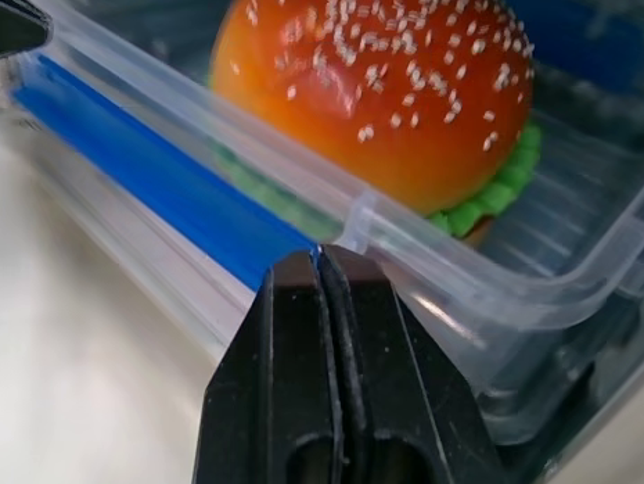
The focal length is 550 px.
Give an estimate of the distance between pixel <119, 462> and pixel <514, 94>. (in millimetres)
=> 161
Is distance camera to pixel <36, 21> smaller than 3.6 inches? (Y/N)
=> N
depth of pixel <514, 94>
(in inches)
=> 6.5
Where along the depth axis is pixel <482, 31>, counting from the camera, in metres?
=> 0.162
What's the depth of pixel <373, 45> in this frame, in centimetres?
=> 15.2
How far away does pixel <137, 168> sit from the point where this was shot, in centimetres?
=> 16.7
